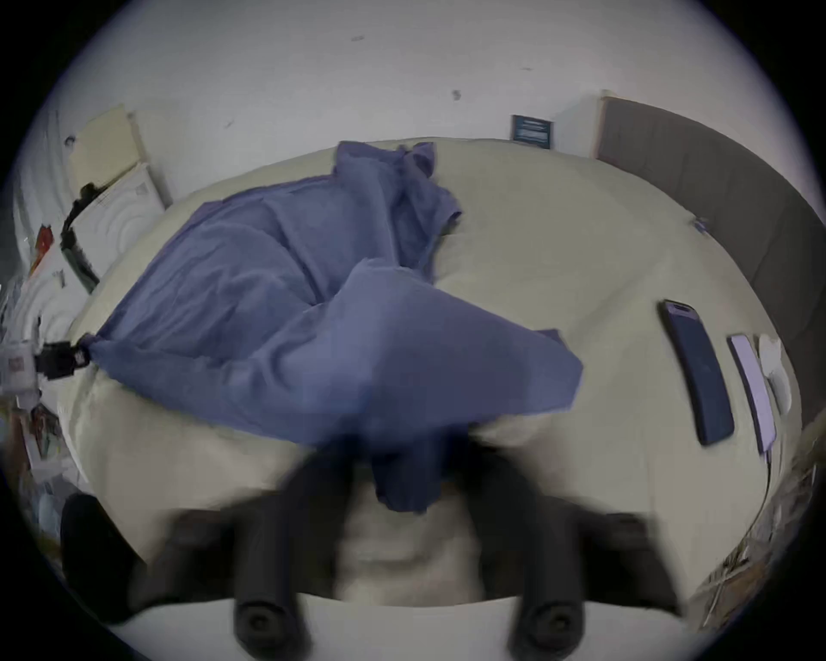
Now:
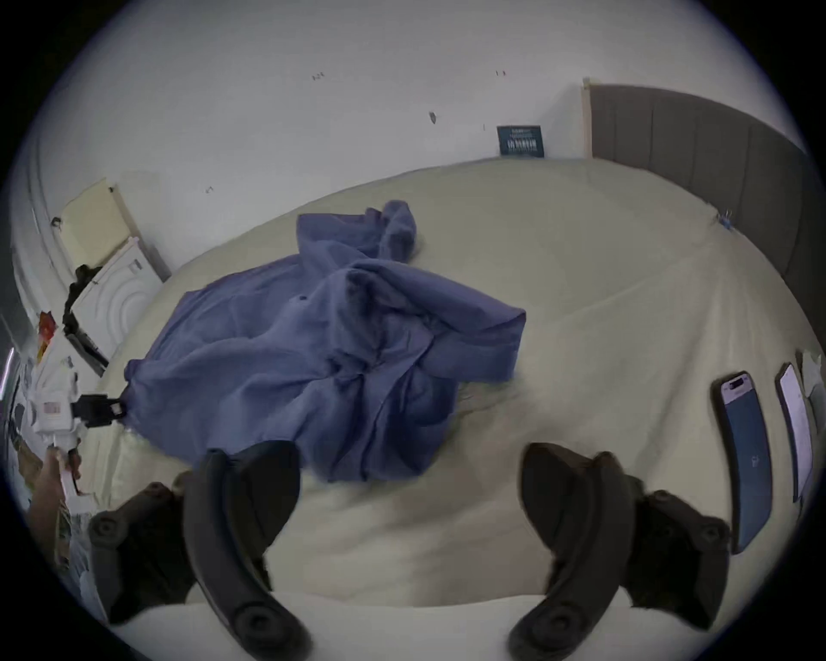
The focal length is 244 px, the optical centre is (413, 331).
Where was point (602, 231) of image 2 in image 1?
[580, 198]
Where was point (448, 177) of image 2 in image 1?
[461, 146]
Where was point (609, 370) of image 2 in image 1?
[567, 258]
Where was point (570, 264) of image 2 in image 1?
[548, 207]
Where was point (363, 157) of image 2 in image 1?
[386, 117]
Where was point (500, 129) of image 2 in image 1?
[515, 118]
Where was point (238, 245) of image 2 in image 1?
[254, 176]
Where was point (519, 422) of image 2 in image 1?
[501, 266]
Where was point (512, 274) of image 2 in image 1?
[503, 203]
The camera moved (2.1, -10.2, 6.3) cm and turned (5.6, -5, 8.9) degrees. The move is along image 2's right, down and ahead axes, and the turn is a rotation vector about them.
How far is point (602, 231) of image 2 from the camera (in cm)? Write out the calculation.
In image 1: (580, 198)
Lens distortion: too large to triangulate
Estimated depth ≈ 23.7 cm
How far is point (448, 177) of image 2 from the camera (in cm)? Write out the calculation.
In image 1: (461, 146)
Lens distortion: too large to triangulate
Estimated depth ≈ 54.4 cm
